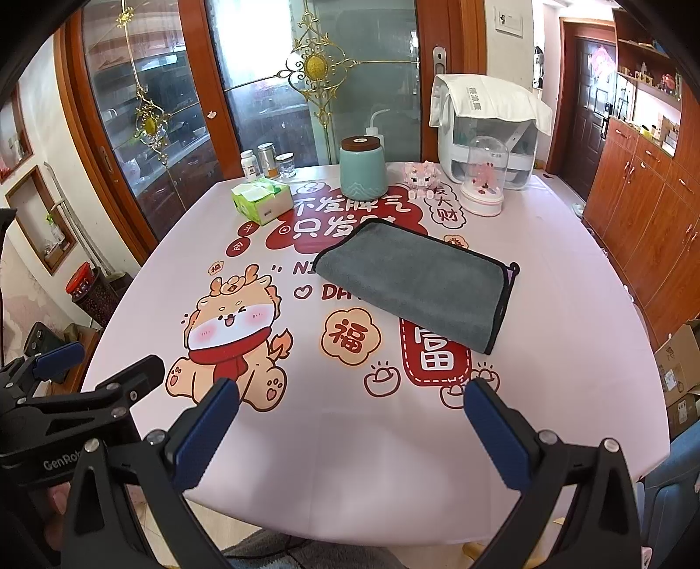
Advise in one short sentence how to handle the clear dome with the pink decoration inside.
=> Lift it gently by its base and keep it upright, as the dome may be fragile.
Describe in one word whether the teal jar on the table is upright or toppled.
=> Upright
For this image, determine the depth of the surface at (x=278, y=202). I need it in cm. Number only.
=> 56.2
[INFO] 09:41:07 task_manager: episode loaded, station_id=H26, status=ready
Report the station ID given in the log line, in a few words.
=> Station ID H26
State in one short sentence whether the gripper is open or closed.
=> The gripper is open.
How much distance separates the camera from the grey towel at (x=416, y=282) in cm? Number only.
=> 40.3
